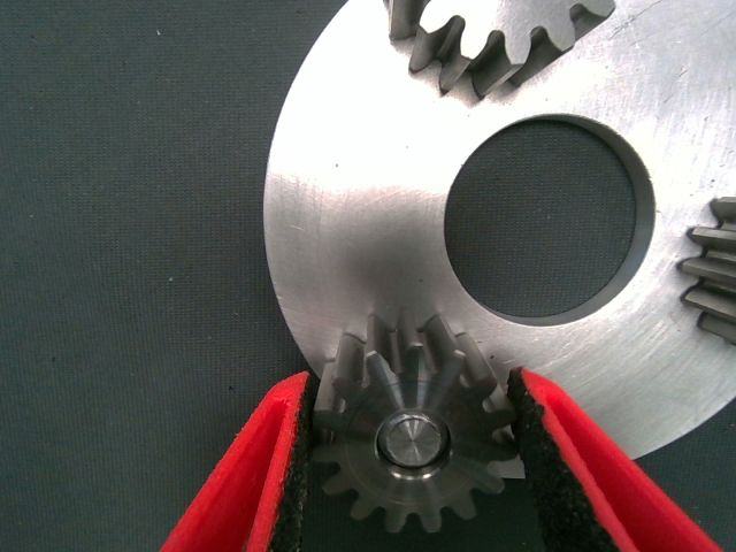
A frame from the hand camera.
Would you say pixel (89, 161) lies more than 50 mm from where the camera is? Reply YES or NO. YES
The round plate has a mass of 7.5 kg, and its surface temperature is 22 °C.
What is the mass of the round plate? The mass of the round plate is 7.5 kg.
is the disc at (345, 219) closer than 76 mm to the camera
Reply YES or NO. NO
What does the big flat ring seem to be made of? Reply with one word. Metal
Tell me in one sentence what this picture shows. A gripper with red and black fingers is around a small toothed gear at the edge of a shiny round plate with a hole in its middle, and parts of two more gears are visible on the plate.
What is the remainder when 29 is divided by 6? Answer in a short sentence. The remainder is 5.
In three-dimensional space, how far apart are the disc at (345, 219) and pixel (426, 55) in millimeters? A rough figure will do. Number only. 39
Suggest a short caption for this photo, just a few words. Gripper at a gear assembly
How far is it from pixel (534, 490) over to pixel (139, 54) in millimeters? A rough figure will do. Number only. 127
